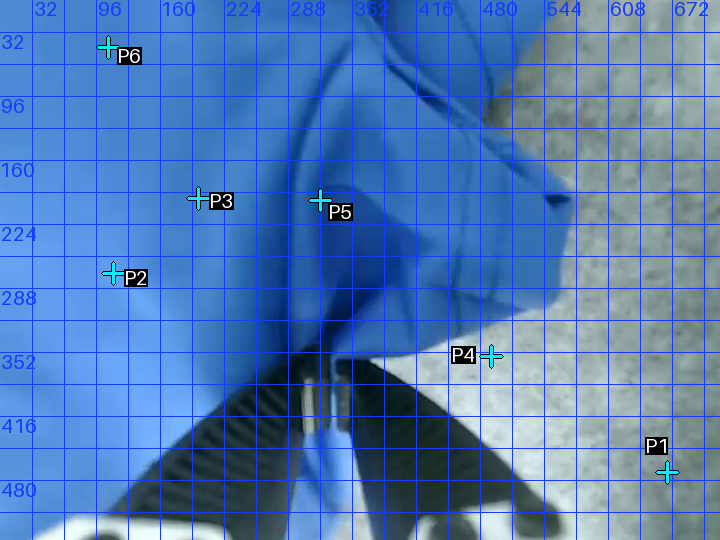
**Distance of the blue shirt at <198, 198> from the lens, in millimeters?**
133

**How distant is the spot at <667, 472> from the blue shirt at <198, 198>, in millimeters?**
161

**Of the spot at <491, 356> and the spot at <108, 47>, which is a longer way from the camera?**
spot at <491, 356>

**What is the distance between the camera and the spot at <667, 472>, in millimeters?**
166

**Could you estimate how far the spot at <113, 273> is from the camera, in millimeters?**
143

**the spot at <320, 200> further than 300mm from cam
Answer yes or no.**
No

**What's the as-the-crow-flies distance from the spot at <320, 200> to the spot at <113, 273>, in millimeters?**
60

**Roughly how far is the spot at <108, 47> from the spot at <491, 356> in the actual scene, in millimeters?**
126

